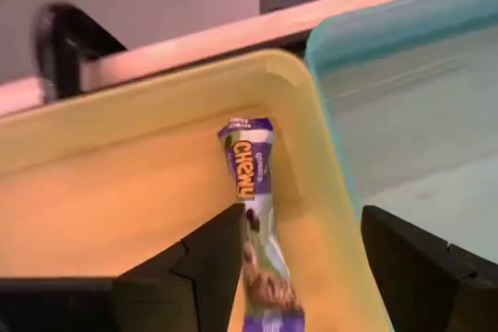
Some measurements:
- After flipping this image so left swaps with right, is the yellow bin at [109, 179] on the left or right?
[A] right
[B] left
- A
- If this photo were flipped vertically, which side would the yellow bin at [109, 179] be on, right or left?
[A] right
[B] left
- B
